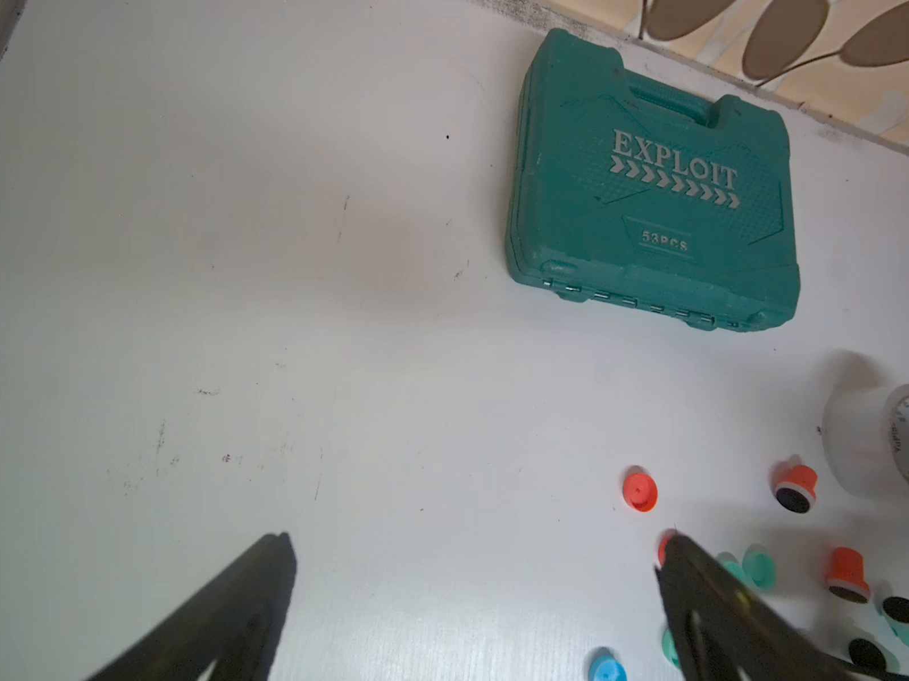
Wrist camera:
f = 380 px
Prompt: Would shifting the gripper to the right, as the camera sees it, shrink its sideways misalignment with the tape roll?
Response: yes

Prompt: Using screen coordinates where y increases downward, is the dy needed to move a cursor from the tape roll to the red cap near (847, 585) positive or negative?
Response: positive

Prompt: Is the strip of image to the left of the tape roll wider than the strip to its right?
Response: yes

